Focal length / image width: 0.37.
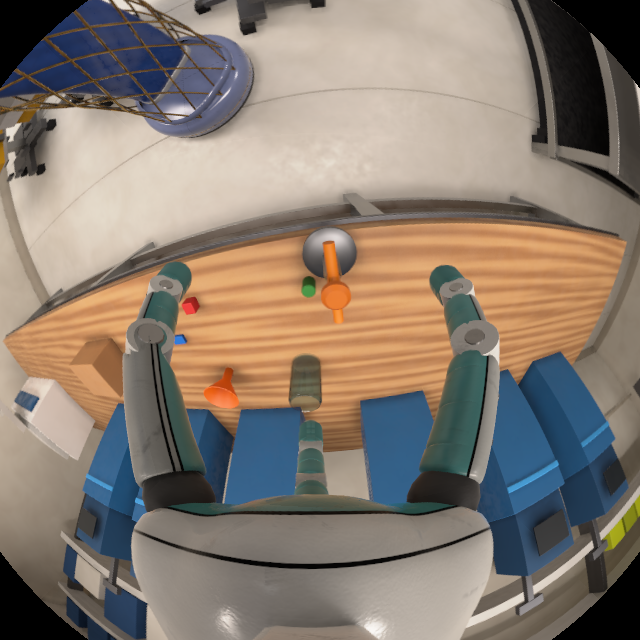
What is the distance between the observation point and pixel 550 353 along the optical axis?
680 millimetres

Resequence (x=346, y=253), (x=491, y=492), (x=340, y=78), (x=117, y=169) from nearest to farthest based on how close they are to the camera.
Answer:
(x=346, y=253) < (x=491, y=492) < (x=340, y=78) < (x=117, y=169)

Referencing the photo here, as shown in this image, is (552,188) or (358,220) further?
(552,188)

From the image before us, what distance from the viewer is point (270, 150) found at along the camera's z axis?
3.118 feet

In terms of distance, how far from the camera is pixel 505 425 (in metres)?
0.544

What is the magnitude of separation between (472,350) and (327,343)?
53.1 centimetres

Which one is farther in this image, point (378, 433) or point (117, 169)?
point (117, 169)

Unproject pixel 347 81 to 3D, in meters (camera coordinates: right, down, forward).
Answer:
(0.132, -1.145, 0.726)

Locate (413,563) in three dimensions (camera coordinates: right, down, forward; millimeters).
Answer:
(12, 31, 17)

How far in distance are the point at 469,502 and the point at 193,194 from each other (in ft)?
4.745

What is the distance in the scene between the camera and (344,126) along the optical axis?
0.882 m

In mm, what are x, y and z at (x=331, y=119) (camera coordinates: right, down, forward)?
(55, -965, 860)

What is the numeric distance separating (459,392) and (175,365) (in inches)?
30.57

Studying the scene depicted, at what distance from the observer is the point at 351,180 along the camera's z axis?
1.057 m

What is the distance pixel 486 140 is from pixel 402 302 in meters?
1.280

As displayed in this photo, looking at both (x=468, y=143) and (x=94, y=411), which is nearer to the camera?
(x=468, y=143)

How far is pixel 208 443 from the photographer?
0.729 meters

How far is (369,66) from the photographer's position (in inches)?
26.10

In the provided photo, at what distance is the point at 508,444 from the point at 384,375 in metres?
0.474

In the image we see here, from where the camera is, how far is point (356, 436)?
0.925 metres

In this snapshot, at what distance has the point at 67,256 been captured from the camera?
1.133 meters

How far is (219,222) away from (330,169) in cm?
66.0

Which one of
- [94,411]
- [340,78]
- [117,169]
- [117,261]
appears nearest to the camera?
[340,78]
